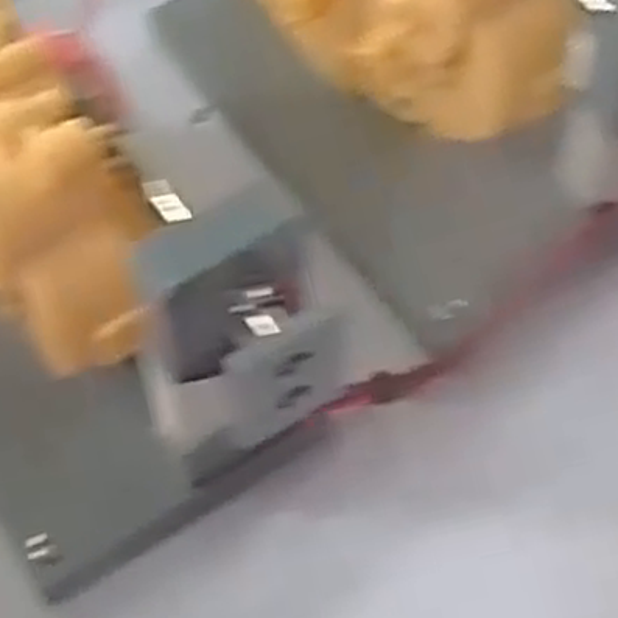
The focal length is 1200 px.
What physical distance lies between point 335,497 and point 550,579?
1.75 inches

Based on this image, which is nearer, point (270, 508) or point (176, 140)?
point (270, 508)

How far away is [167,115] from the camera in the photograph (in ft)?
0.98

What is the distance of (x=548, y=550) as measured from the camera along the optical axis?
0.806ft

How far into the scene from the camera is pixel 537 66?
23.3cm

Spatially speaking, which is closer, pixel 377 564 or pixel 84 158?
pixel 84 158

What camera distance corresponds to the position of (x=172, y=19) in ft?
1.00

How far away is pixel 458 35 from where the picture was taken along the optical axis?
0.23 m

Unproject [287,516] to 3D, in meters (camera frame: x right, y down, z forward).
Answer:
(-0.005, 0.042, 0.244)

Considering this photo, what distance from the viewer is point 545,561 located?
24.4 centimetres

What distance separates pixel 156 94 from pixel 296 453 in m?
0.10

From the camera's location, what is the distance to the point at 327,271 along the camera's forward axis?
0.27 m

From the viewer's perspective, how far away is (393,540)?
0.24 m

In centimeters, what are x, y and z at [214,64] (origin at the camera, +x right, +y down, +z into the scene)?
(-2.4, -6.2, 30.4)

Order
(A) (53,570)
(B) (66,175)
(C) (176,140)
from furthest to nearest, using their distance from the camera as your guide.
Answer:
(C) (176,140) > (A) (53,570) > (B) (66,175)

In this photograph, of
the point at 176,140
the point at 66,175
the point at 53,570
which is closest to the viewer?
the point at 66,175

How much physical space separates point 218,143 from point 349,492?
97mm

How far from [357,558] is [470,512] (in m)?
0.03

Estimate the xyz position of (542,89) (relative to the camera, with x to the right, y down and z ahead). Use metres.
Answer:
(0.045, -0.042, 0.236)

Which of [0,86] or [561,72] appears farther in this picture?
[561,72]

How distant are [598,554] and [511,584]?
19 mm

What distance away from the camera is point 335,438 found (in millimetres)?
254
